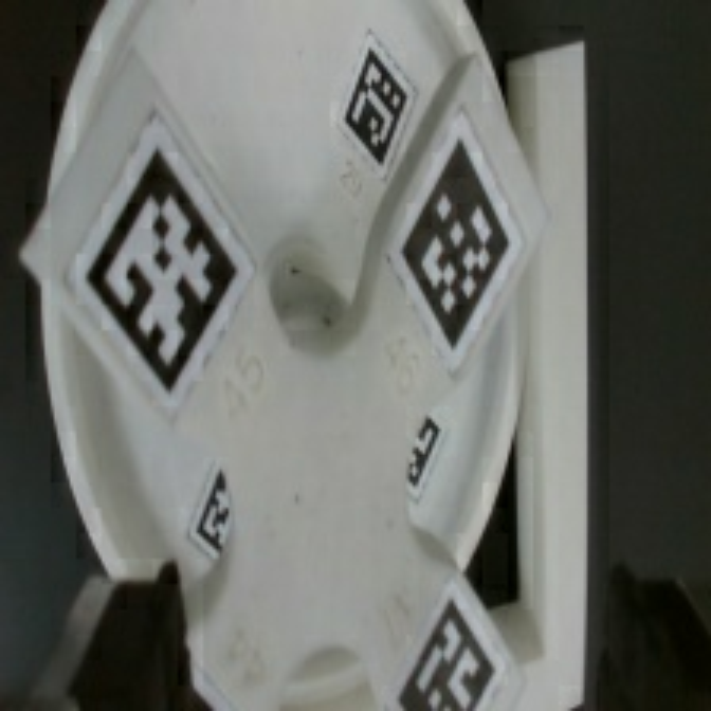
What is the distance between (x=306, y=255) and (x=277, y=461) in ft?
0.391

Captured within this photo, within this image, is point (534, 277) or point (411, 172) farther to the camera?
point (534, 277)

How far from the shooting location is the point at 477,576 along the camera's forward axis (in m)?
0.257

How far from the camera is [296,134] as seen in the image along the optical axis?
0.214m

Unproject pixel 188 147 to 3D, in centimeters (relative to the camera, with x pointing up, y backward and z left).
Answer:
(2.1, -9.4, 3.2)

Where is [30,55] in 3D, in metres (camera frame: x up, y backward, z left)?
(0.066, -0.198, 0.131)

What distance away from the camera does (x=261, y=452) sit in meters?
0.106

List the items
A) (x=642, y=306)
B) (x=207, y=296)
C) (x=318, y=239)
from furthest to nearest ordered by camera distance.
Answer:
1. (x=642, y=306)
2. (x=318, y=239)
3. (x=207, y=296)

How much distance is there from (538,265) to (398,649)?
0.125m

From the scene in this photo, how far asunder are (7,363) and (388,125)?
0.171 meters

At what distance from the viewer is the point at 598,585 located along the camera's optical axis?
0.268 m

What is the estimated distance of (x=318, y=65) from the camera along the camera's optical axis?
0.212 meters

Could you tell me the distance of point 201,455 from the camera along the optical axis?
0.228 m

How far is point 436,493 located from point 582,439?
6.7 cm

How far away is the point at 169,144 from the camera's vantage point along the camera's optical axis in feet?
0.306

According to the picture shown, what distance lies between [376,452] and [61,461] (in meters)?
0.172

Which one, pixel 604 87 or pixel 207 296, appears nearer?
pixel 207 296

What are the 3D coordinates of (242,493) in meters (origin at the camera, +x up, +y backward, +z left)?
(-0.017, -0.106, 0.025)

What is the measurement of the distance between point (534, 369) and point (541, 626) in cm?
7.1

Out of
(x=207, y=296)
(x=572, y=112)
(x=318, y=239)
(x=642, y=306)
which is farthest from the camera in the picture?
(x=642, y=306)

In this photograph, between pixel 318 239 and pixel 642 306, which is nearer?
pixel 318 239

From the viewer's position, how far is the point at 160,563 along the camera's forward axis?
0.744ft

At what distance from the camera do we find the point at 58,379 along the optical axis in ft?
0.665
